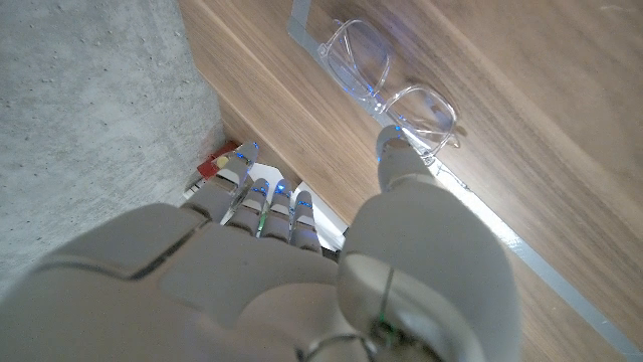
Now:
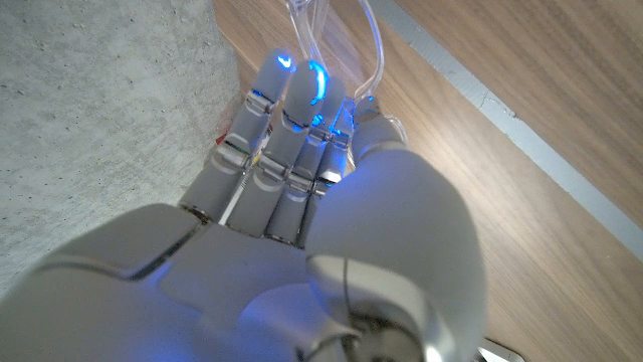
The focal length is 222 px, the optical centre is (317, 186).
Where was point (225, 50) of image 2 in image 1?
[204, 86]
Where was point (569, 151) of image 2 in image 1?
[513, 221]
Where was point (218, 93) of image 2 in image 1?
[198, 123]
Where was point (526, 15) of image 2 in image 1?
[466, 114]
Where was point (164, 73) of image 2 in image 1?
[140, 113]
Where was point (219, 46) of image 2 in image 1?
[198, 83]
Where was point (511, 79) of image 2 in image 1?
[460, 159]
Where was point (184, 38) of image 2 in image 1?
[161, 80]
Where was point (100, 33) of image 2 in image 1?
[72, 85]
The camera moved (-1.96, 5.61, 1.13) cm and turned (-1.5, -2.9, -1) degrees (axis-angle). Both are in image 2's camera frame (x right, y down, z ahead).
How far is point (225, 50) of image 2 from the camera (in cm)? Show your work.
Same point in image 1: (204, 86)
Lens distortion: small, but non-square pixels can throw off triangulation
Depth by eye ≈ 51.9 cm
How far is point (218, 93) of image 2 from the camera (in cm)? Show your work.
Same point in image 1: (198, 123)
Lens distortion: small, but non-square pixels can throw off triangulation
Depth by eye ≈ 60.2 cm
